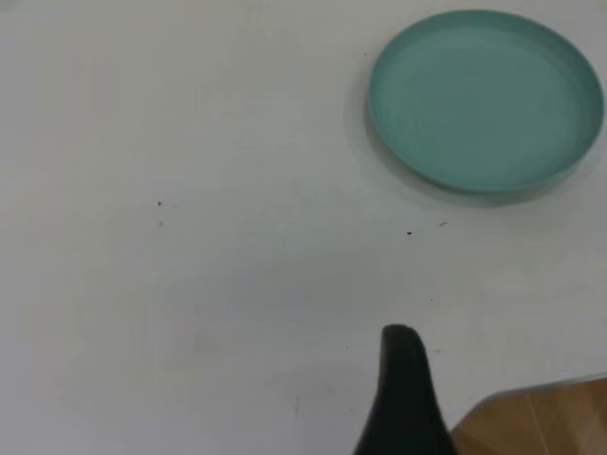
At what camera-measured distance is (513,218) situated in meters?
0.470

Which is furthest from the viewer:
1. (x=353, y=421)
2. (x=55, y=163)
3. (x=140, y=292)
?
(x=55, y=163)

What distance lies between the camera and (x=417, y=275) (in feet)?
1.485

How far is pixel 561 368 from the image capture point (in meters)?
0.416

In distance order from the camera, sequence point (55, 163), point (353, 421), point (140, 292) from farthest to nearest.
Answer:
point (55, 163) → point (140, 292) → point (353, 421)

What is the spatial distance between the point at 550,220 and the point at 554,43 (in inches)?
7.42

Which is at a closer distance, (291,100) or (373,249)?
(373,249)

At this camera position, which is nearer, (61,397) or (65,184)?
(61,397)

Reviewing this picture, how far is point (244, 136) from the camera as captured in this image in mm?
522

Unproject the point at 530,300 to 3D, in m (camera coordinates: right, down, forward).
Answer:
(0.166, 0.049, 0.439)

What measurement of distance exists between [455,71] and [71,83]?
1.189 ft

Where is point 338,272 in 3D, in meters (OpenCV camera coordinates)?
(0.022, 0.030, 0.457)

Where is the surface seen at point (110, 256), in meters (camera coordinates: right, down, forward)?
(-0.162, 0.018, 0.475)

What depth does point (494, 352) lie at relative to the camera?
0.423m

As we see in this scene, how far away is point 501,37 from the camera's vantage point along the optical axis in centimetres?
55.5

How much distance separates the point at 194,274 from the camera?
1.522ft

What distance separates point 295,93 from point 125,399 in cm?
30.2

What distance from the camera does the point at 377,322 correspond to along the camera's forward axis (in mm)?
437

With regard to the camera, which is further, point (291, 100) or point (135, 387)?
point (291, 100)

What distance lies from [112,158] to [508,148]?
0.345 m

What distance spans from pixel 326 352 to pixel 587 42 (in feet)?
1.256

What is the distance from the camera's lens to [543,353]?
42.1 cm

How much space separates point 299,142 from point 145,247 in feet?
0.526
